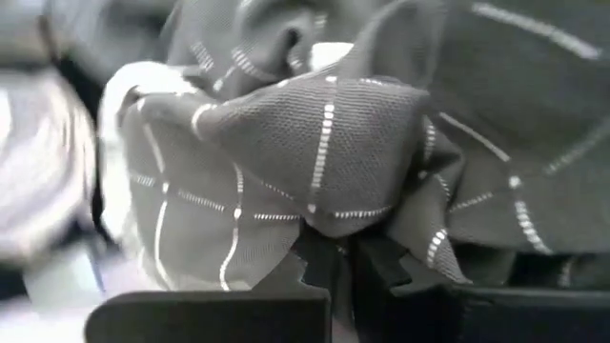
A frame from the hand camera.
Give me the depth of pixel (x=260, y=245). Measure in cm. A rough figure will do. 11
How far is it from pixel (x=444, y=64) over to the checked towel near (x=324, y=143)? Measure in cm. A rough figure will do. 6
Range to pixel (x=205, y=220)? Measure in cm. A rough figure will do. 12
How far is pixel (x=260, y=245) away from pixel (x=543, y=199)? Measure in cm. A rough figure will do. 9
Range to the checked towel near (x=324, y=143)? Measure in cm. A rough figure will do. 8
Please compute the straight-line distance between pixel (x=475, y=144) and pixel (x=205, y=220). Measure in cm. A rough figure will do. 10
